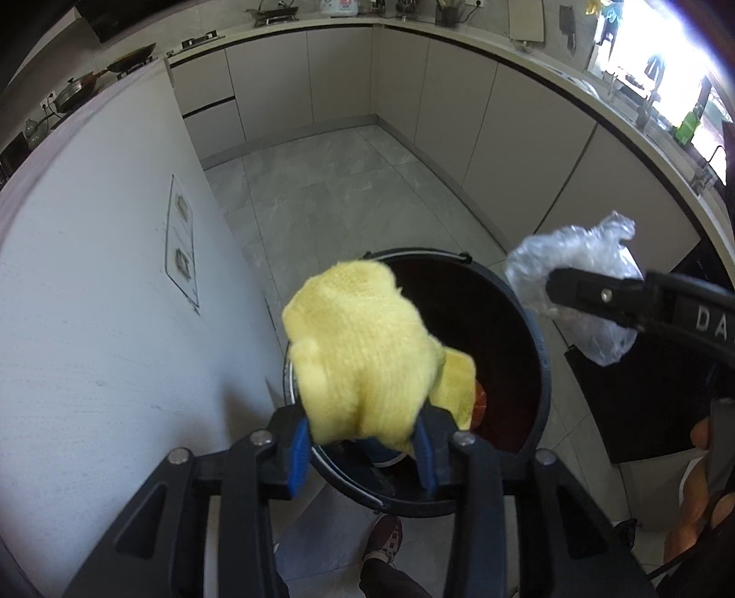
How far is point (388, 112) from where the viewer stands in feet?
4.70

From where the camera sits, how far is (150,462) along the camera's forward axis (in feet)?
0.32

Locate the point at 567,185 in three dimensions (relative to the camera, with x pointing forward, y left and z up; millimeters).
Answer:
(664, -688, 420)

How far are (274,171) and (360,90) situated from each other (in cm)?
78.4

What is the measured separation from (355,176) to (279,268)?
2.228 ft

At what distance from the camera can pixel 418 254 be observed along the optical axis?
11.01 inches

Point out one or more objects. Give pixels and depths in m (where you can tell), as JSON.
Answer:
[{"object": "yellow knitted cloth", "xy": [363, 349], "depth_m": 0.093}, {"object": "black round bin", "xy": [542, 368], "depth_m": 0.221}, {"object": "kitchen island", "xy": [115, 299]}, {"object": "socket panel", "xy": [183, 248], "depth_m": 0.278}, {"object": "bag", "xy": [574, 257]}]

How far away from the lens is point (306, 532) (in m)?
0.68

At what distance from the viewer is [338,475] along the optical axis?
188 millimetres

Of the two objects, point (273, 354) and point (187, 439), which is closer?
point (187, 439)

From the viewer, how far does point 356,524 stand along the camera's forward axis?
27.47 inches

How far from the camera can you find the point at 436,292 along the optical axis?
31.9cm

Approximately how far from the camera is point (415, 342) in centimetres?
9.7

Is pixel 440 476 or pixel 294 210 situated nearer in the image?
pixel 440 476

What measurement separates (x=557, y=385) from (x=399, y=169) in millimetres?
1327

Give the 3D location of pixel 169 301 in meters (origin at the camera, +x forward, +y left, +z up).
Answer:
(0.206, 0.165, 0.010)

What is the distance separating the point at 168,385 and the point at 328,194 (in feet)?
4.29

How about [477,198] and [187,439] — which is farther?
[477,198]
